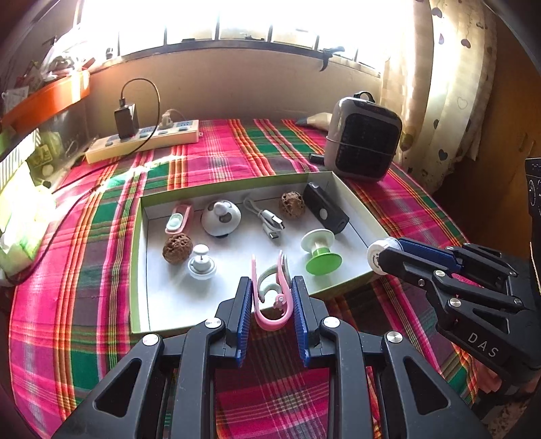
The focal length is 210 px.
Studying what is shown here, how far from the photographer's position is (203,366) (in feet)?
0.178

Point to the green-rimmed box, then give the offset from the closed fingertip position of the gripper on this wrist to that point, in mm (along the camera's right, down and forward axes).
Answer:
(136, 243), offset (-119, -22, 28)

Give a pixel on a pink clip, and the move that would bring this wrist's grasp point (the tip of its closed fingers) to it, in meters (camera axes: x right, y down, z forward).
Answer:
(273, 324), offset (0.002, 0.014, -0.031)

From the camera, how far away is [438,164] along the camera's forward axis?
0.645 m

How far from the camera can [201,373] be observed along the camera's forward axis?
0.051 m

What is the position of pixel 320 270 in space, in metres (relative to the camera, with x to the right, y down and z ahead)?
(0.045, 0.037, 0.185)

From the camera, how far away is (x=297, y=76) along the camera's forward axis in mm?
465

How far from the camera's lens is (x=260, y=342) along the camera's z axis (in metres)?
0.146

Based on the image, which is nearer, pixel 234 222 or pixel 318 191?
pixel 234 222

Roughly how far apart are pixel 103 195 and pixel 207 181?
0.549 feet

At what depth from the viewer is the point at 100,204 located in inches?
8.69

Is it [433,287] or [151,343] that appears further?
[433,287]

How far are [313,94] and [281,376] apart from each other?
65.1 centimetres

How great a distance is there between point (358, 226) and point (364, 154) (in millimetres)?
128

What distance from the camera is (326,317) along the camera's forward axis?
3.12 inches

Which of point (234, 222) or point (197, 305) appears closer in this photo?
point (197, 305)

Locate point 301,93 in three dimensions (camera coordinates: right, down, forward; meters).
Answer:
(0.088, -0.394, 0.506)

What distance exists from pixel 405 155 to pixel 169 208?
53.7 centimetres

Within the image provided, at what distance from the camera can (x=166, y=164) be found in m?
0.294
